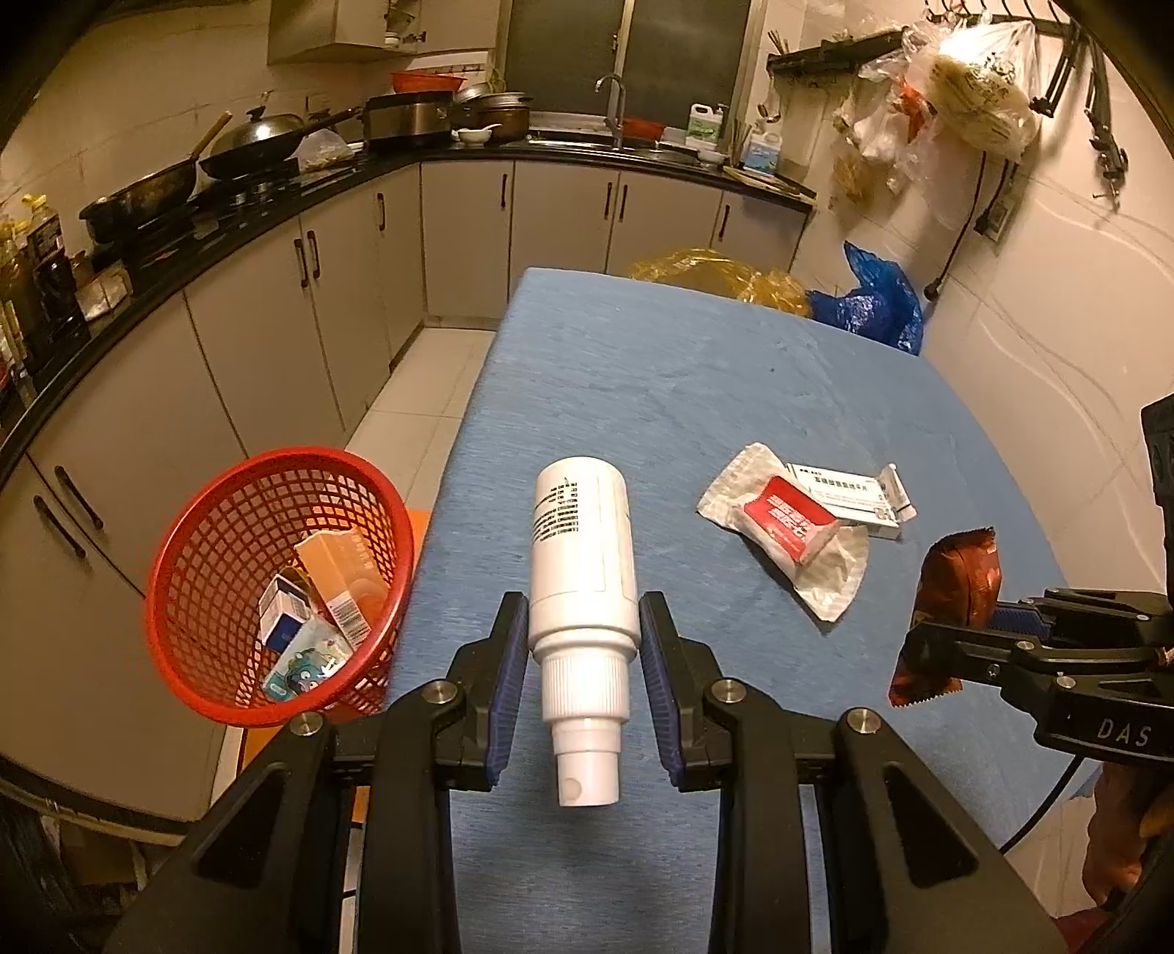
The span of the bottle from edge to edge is 1.1 inches.
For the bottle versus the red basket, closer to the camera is the bottle.
